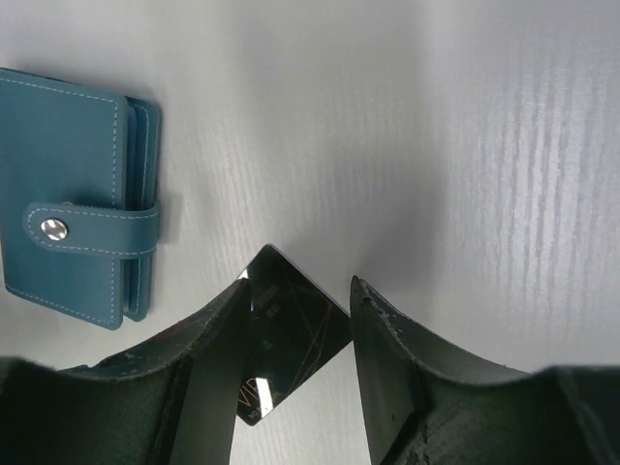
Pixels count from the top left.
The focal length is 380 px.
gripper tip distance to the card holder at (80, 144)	4 inches
